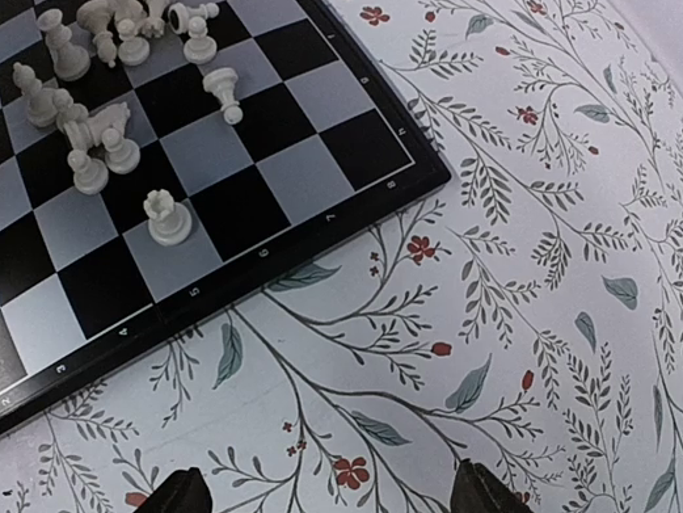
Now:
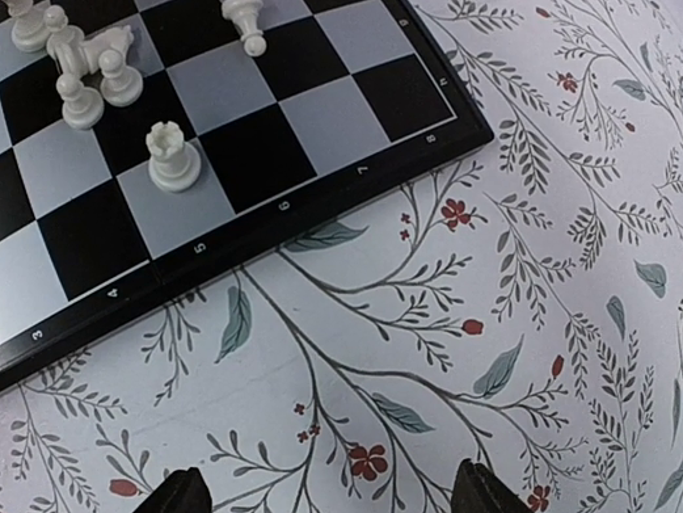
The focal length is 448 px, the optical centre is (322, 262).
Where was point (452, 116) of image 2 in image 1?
[411, 162]
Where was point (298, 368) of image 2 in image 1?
[284, 391]
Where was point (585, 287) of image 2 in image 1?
[551, 306]
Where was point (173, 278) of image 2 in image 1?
[174, 318]
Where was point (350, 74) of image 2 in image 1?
[317, 133]
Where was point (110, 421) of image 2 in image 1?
[125, 442]
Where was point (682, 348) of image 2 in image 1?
[659, 355]
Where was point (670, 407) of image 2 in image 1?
[651, 412]
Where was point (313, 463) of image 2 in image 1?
[302, 475]
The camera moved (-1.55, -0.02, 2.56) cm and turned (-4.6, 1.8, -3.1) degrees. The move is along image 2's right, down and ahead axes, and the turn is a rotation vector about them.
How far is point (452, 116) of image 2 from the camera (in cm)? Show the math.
Match in image 1: (411, 162)
Lens distortion: too large to triangulate
Estimated depth ≈ 16.8 cm
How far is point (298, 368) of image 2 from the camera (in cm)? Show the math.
Match in image 1: (284, 391)
Lens distortion: small
With the camera's turn undone = (284, 391) rotated by (4.6, -1.8, 3.1) degrees = (265, 351)
Disparity in x = 265 - 298 = -33 px
Pixels from centre = 265 - 322 = -57 px
Depth = (focal length × move right - pixels from centre × move ahead) / disparity = (448 × (-1.55) - (-57) × 2.56) / (-33) = (-694.4 - (-145.92)) / (-33) = -548.48 / (-33) = 16.6 cm
